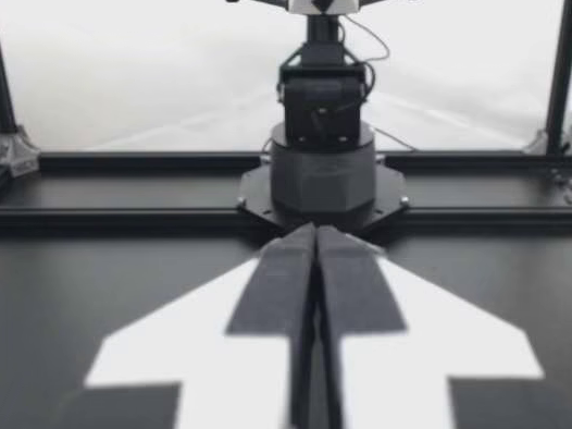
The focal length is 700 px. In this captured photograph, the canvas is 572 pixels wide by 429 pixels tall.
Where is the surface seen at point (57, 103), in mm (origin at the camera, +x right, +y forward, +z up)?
(-310, 958, 150)

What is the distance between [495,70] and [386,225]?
0.991 ft

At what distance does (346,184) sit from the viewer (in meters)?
0.732

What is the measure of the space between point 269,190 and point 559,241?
32.7 centimetres

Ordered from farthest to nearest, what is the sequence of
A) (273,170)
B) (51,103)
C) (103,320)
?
(51,103) > (273,170) > (103,320)

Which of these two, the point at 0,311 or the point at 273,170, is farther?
the point at 273,170

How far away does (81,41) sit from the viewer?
36.61 inches

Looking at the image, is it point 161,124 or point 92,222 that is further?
point 161,124

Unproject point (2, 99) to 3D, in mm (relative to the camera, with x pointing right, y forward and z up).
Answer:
(-361, 905, 147)

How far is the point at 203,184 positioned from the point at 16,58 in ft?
0.969

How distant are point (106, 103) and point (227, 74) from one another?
175 mm

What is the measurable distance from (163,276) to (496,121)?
52.0 cm

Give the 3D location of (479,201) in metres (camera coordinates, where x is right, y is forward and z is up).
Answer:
(0.231, 0.819, 0.015)

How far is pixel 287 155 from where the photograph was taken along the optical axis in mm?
728

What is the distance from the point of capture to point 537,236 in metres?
0.742

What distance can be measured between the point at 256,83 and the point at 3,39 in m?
0.338

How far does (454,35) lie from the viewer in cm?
90.8

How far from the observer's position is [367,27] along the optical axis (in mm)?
934

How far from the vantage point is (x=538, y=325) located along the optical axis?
23.89 inches

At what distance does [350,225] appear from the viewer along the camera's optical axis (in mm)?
729

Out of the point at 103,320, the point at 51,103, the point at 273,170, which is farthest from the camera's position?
the point at 51,103

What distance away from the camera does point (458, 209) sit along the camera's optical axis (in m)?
0.775

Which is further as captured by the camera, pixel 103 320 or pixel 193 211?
pixel 193 211
